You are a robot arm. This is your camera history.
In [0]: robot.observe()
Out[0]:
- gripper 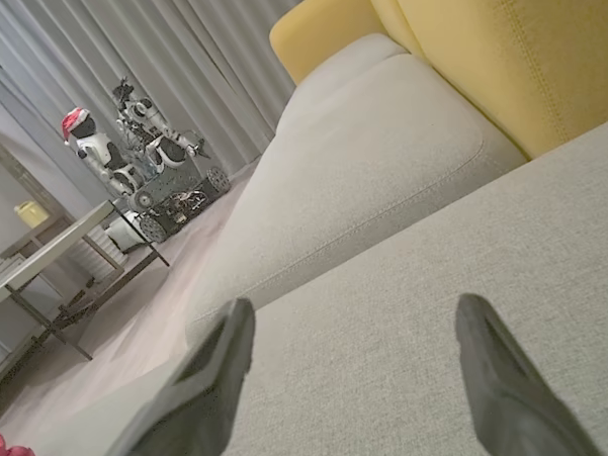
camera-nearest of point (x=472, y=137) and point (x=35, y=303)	Point (x=472, y=137)
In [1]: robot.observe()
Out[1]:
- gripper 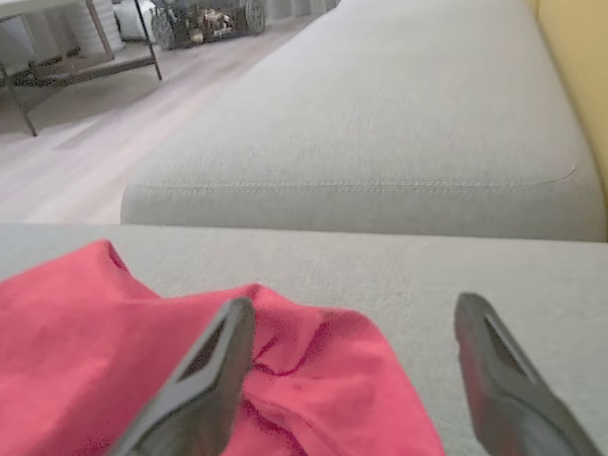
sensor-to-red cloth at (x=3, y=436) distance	149 mm
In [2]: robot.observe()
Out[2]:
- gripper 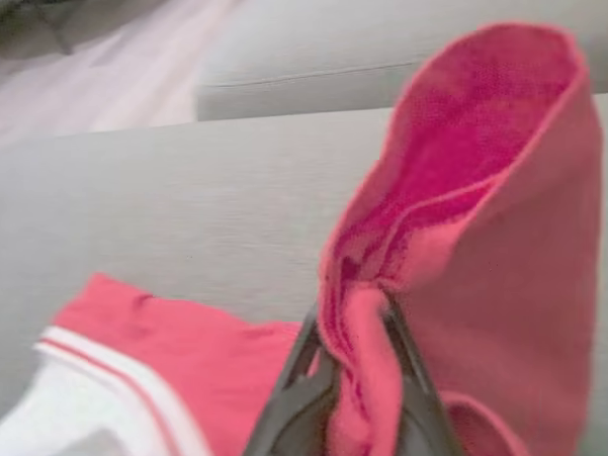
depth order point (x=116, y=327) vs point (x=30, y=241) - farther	Point (x=30, y=241)
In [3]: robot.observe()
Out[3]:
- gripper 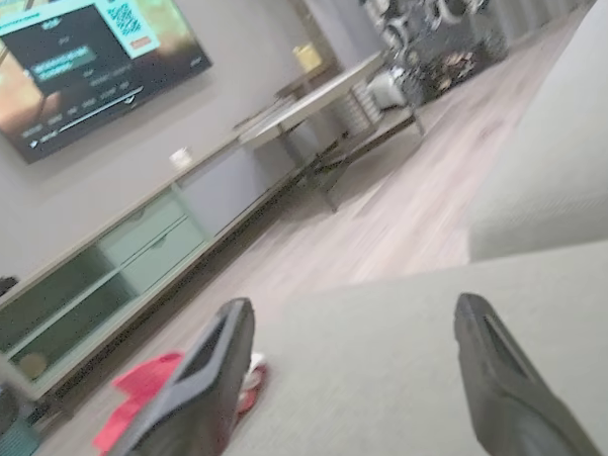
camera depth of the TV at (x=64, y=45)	2517 mm
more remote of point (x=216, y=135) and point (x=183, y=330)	Point (x=216, y=135)
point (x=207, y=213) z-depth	2495 mm
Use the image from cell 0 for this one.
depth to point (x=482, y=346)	88 mm
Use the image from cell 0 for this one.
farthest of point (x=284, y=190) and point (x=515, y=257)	Point (x=284, y=190)
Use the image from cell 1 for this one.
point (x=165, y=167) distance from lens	617 mm
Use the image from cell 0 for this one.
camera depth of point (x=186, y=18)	3673 mm
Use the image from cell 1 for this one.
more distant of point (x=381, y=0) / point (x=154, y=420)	Point (x=381, y=0)
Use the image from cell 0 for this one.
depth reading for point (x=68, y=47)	3831 mm
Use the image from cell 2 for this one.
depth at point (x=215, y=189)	397 mm
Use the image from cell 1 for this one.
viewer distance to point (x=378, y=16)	1082 mm
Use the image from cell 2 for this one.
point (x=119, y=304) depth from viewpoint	310 mm
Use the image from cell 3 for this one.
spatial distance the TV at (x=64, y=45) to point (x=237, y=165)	960 mm
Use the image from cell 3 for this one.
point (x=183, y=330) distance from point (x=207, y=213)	648 mm
